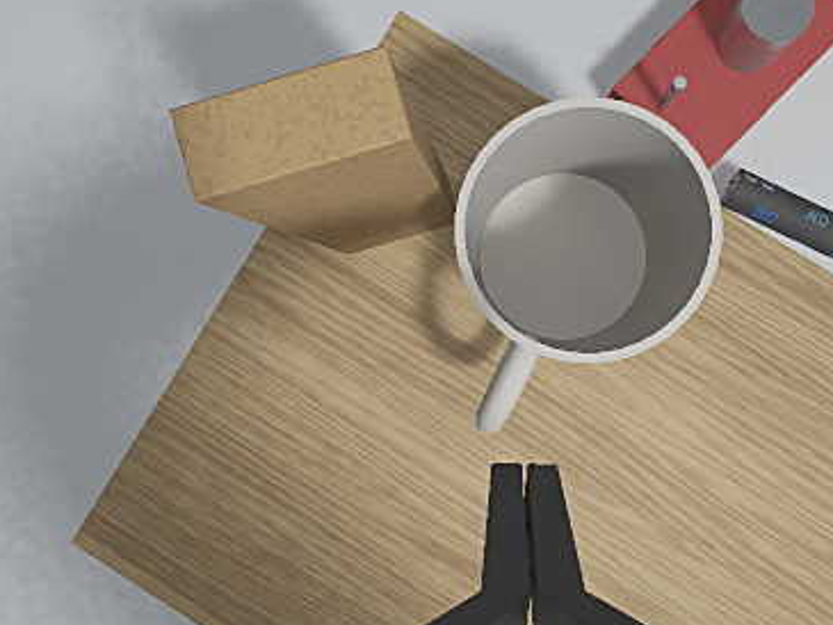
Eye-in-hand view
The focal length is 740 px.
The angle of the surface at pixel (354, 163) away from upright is 1°.
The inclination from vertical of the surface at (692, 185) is 1°.
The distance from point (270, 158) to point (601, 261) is 190 mm.
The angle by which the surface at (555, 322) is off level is 0°.
